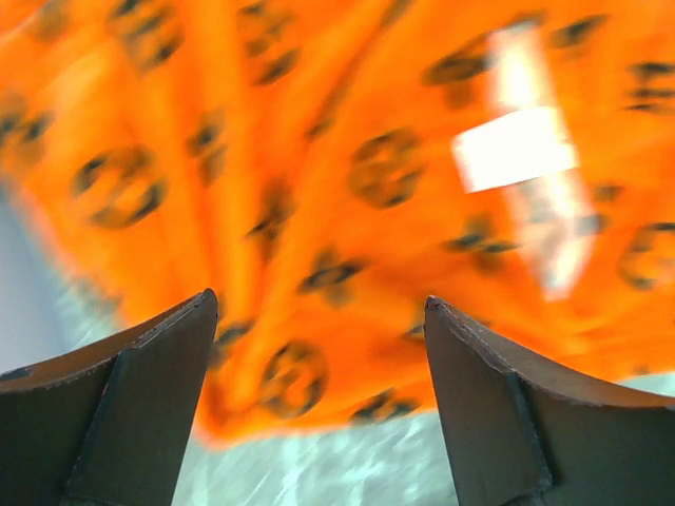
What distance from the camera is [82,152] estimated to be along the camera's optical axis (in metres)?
0.298

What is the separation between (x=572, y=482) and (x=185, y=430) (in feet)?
0.336

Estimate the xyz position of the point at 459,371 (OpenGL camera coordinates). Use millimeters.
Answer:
(32, -30, -108)

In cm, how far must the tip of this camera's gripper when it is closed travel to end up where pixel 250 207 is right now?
18.0

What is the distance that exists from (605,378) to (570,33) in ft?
0.886

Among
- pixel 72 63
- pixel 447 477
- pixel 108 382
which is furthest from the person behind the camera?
pixel 447 477

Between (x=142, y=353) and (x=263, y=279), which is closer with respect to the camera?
(x=142, y=353)

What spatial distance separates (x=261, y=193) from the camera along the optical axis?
310 millimetres

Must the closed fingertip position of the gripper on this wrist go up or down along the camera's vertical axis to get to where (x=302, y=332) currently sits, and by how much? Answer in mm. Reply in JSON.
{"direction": "down", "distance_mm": 43}

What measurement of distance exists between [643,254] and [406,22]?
248 millimetres

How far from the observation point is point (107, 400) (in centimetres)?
8.1

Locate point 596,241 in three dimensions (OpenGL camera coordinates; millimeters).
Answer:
(198, 10, -311)

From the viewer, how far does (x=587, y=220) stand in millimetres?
308

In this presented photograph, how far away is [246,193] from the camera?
1.011ft

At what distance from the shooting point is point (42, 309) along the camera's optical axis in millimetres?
332

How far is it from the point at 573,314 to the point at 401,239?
14.7 cm

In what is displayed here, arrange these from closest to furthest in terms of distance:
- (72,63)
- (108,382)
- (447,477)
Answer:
1. (108,382)
2. (72,63)
3. (447,477)

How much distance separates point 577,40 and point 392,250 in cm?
20.3

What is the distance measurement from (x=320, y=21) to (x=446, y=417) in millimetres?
287

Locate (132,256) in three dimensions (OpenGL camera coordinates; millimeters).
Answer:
(-150, -1, -303)

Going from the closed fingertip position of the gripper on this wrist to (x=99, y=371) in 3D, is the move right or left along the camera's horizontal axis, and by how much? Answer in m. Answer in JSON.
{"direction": "left", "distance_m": 0.040}

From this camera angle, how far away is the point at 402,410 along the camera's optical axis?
34.0cm

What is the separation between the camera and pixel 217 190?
0.308 meters

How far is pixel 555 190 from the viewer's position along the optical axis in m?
0.305

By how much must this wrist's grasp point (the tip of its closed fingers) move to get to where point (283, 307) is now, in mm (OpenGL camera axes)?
(-35, -23, -173)

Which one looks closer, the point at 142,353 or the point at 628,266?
the point at 142,353

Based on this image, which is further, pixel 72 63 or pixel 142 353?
pixel 72 63
